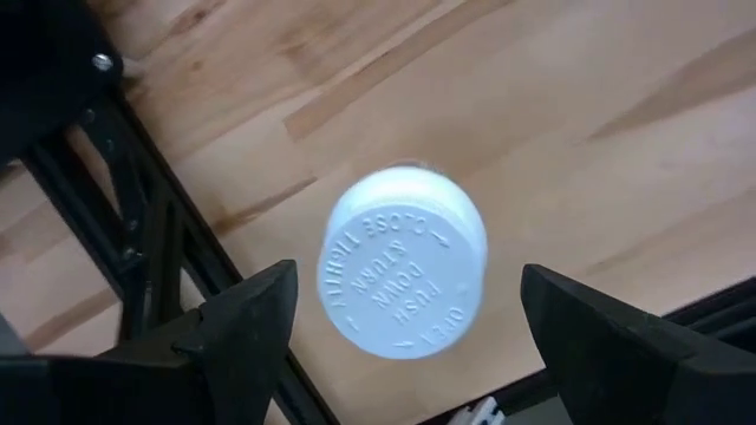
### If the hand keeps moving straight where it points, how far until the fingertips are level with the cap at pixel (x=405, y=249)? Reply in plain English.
I'd say 0.006m.

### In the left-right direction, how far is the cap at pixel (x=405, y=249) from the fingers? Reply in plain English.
Something like 0.003m to the left.

